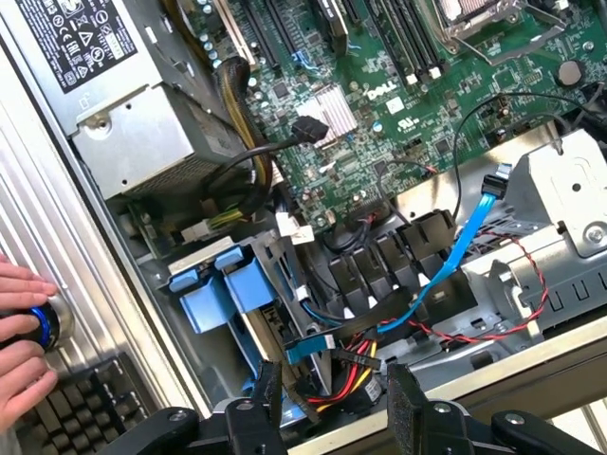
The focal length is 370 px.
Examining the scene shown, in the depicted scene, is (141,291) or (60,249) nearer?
(141,291)

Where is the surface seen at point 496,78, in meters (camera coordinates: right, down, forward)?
(0.176, -0.140, 0.336)

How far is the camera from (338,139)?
35.1 centimetres

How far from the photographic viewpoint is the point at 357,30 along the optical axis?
13.40 inches

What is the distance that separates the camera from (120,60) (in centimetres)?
21.0

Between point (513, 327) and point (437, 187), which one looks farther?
point (437, 187)

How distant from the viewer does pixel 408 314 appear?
0.25 meters

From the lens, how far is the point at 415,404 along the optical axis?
0.11 m

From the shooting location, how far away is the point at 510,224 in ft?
1.03

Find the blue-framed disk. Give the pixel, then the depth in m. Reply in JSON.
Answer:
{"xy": [216, 293], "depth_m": 0.234}

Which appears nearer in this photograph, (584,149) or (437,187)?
(584,149)

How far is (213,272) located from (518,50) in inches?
11.11

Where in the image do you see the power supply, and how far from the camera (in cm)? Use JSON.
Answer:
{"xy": [162, 142], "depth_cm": 21.4}

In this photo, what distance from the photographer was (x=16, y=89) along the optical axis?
15.49 inches

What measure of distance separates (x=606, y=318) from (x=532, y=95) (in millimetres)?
218

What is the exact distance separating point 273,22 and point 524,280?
304 mm

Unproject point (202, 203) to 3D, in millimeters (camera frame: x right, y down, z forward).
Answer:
(-93, -26, 346)

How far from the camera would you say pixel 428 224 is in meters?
0.28

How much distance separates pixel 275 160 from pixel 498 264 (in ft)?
0.69

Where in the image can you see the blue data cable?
(455, 250)
